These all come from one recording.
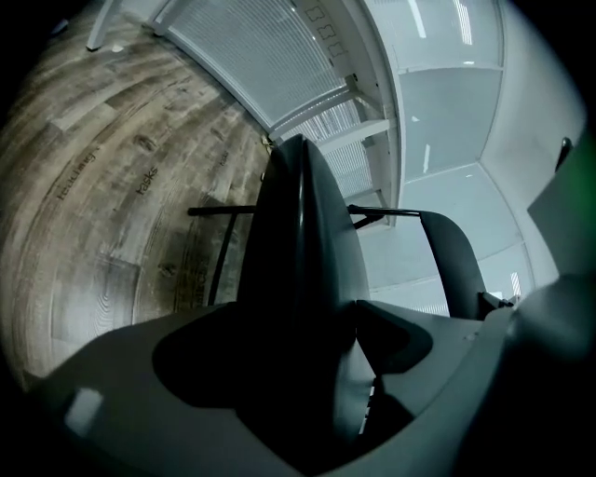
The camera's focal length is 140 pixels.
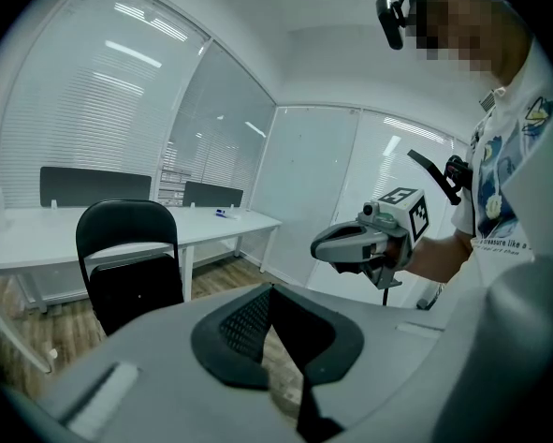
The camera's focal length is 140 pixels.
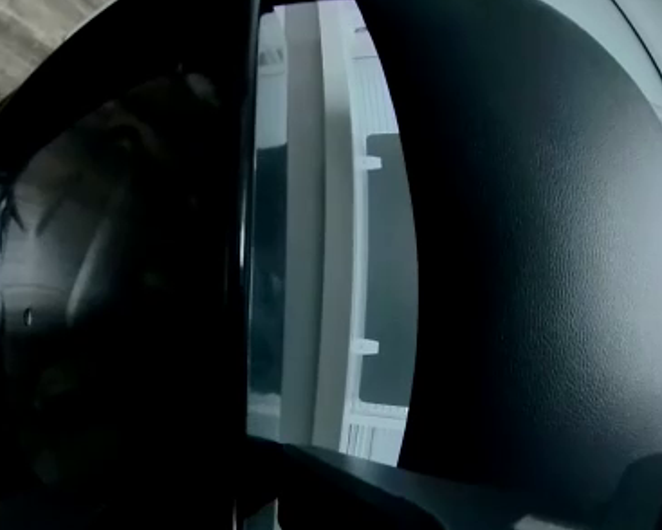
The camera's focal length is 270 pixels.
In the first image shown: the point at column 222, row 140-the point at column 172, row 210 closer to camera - The point at column 172, row 210
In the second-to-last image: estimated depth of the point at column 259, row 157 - 183 centimeters
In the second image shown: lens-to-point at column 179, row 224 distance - 80 centimeters
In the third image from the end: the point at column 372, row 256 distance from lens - 142 centimeters
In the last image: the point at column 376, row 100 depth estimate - 91 centimeters
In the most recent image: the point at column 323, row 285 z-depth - 22 centimeters
